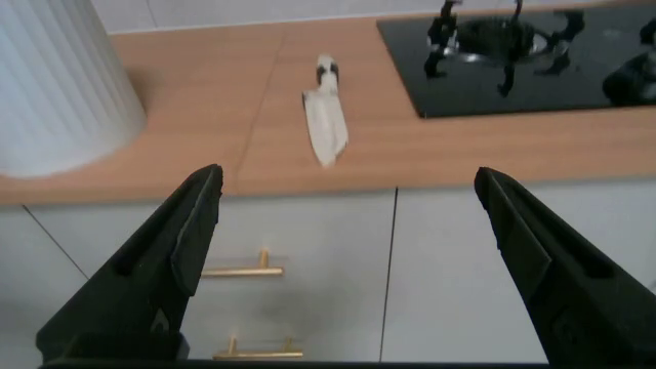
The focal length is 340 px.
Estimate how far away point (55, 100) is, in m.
0.316
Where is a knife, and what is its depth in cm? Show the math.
Position in the image: (325, 111)
Endpoints: (305, 113), (342, 108)
Size in pixels = √((342 − 305)² + (113 − 108)²) = 37 px
Actual size ≈ 4.2 cm
Distance = focal length × actual size / size in pixels = 340 × 4.2 / 37 = 38.6 cm
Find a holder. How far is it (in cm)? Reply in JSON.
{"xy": [56, 87], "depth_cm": 31.2}
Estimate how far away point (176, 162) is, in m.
0.342
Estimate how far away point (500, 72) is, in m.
0.467
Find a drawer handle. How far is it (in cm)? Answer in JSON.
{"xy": [241, 272], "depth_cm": 42.4}
